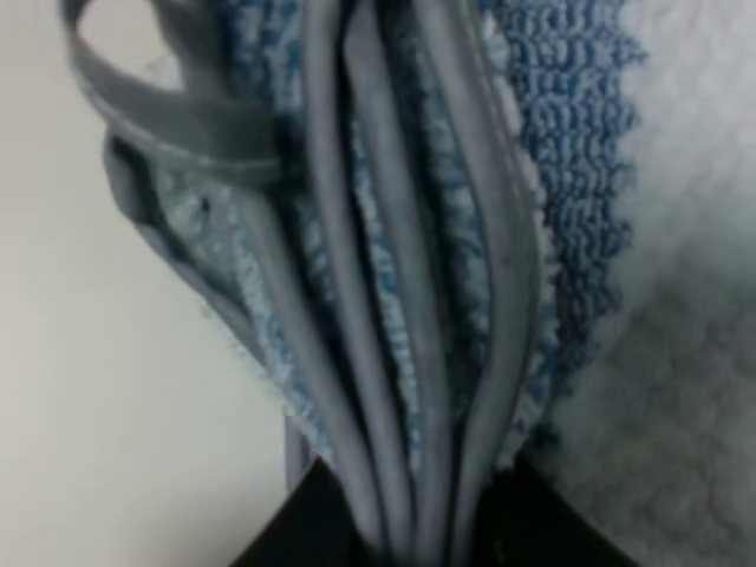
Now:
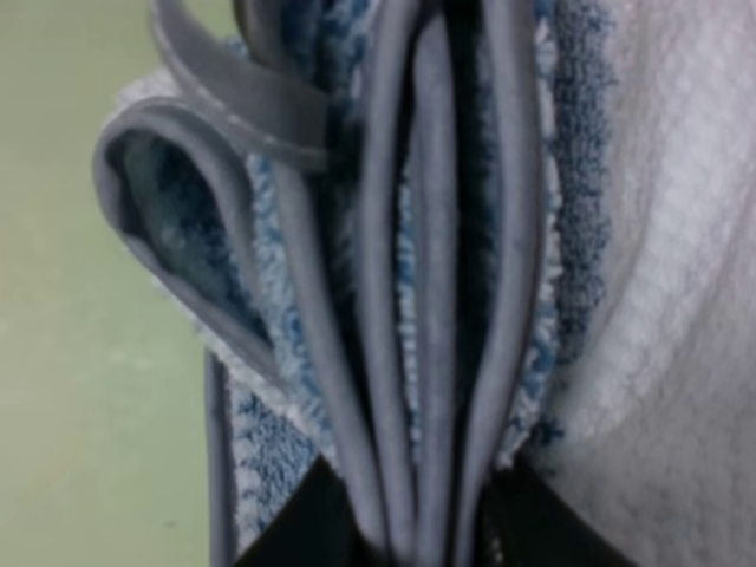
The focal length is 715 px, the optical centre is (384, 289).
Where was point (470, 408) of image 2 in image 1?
moved
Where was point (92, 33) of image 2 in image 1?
out of view
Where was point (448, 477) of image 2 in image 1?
moved
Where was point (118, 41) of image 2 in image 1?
out of view
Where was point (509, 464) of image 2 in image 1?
on the gripper
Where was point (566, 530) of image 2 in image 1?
on the gripper
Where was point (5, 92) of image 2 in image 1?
out of view
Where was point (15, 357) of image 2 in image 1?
out of view
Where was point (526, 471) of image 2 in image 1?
on the gripper
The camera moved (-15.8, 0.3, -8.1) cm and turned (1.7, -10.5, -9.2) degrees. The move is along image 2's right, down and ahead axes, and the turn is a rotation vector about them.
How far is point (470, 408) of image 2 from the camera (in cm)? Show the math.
Match in image 1: it moved, so can't triangulate
Depth by eye ≈ 8.9 cm
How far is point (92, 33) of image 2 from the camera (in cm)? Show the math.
Match in image 1: out of view, so can't triangulate
Depth by eye ≈ 23.5 cm
